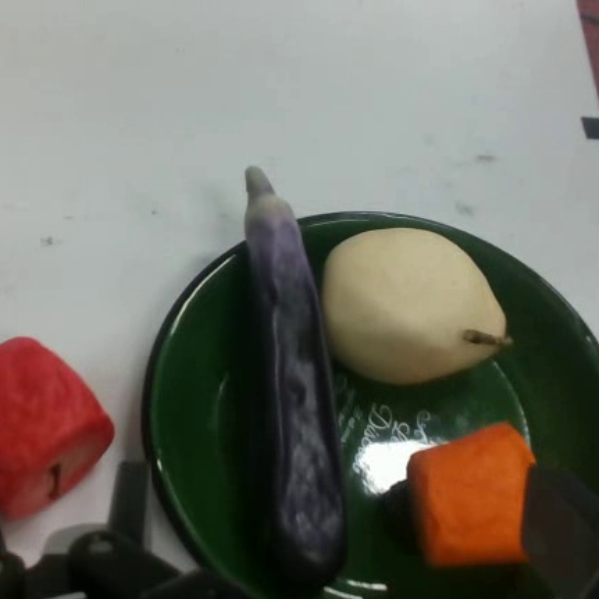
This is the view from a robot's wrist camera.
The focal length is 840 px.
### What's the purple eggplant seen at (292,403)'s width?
3 cm

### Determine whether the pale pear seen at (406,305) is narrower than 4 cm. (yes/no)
No

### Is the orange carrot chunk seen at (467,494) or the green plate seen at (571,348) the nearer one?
The orange carrot chunk

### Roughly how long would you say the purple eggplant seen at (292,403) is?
18 cm

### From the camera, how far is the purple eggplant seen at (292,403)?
37 cm

